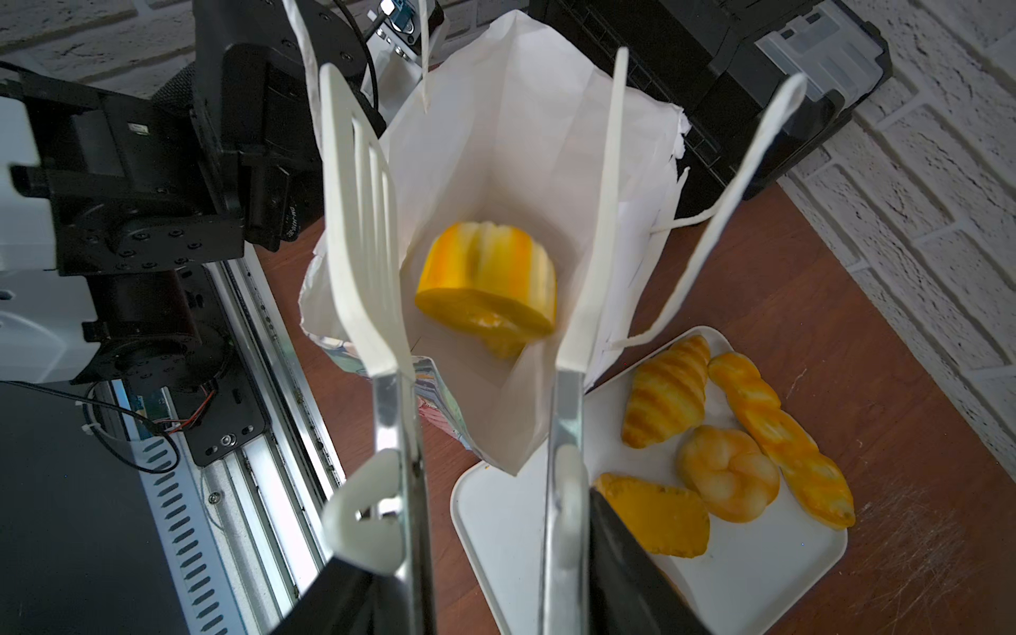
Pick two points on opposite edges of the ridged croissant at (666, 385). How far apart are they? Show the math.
Physical size: about 9.8 cm
Edge pixels: (661, 441), (670, 347)
Size in pixels = sqrt((670 - 661)^2 + (441 - 347)^2) = 94 px
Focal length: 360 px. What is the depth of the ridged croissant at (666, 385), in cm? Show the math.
Distance from the camera = focal length * physical size / size in pixels = 360 * 9.8 / 94 = 37.5 cm
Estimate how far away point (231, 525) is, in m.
0.337
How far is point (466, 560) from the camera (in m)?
0.353
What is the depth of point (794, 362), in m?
0.453
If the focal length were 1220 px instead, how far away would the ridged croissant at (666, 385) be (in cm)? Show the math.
Distance from the camera = focal length * physical size / size in pixels = 1220 * 9.8 / 94 = 127.2 cm
